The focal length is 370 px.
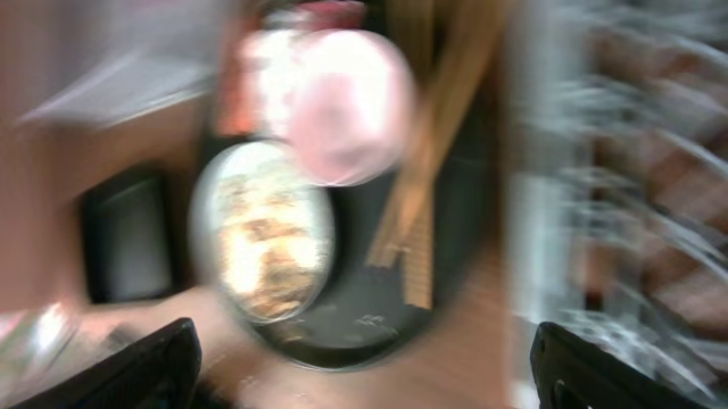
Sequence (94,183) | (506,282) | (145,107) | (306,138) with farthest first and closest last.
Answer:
(94,183) > (145,107) > (306,138) > (506,282)

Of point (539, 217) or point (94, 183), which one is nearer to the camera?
point (539, 217)

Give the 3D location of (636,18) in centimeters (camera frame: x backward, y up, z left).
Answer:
(-20.7, 10.5, -15.6)

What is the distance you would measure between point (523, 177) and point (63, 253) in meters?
0.813

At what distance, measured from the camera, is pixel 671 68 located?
20.1cm

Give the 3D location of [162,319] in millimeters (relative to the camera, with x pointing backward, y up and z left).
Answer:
(-533, -170, 289)

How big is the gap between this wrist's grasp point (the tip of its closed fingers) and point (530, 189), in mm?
187

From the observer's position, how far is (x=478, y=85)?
0.892 feet

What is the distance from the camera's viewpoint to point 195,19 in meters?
0.422

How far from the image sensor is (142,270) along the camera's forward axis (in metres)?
0.549

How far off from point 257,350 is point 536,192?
0.343 m

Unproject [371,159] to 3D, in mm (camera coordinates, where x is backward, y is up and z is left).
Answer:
(-287, 34, -8)

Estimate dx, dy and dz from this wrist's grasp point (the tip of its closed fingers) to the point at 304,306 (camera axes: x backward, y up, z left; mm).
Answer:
(-267, -66, 55)

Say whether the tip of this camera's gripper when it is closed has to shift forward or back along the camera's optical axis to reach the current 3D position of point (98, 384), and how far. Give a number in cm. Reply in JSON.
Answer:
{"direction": "back", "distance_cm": 3.4}

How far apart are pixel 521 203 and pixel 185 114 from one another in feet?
1.397

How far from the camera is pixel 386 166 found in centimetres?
30.3

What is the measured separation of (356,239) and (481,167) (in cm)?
12.8

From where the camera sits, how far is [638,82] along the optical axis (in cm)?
20.9

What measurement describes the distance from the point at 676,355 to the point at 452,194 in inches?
6.37

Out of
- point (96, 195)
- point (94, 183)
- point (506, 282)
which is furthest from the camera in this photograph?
point (94, 183)

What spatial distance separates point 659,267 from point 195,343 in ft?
0.796

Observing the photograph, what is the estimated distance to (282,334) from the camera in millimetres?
386

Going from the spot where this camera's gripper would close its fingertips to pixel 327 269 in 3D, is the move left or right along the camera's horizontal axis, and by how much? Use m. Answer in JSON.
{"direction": "left", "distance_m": 0.032}

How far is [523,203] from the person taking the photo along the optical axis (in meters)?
0.260

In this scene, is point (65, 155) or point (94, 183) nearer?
point (94, 183)

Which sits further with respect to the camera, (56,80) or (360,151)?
(56,80)

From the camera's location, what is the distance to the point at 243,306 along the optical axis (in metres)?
0.402
